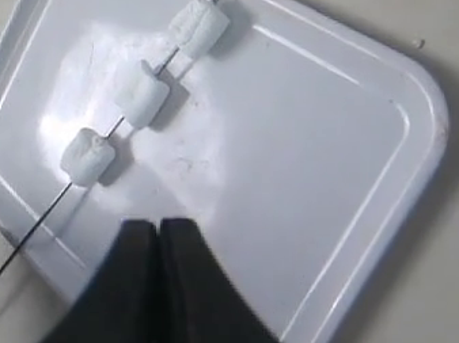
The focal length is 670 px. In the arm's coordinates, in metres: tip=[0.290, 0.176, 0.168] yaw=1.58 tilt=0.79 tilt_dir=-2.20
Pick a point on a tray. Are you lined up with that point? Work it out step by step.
Tray: at (298, 138)
Where the gripper would land if it went straight down: (445, 206)
Offset right in the image: about -0.060 m
Offset up in the image: about 0.026 m
Image right, in the arm's axes = (cos(yaw), sin(yaw)) = (cos(1.58), sin(1.58)) = (-0.009, 1.000)
Image up, in the arm's axes = (-sin(yaw), cos(yaw)) = (-1.000, -0.009)
Move = offset right * image right + offset up * image up = -0.060 * (-0.009, 1.000) + 0.026 * (-1.000, -0.009) = (-0.025, -0.060) m
Target = tip + move = (0.290, 0.176) + (-0.025, -0.060) = (0.265, 0.116) m
Distance to move = sqrt((-0.025)^2 + (-0.060)^2) = 0.065 m
Lined up (within 0.02 m)? 0.065 >= 0.02, so no
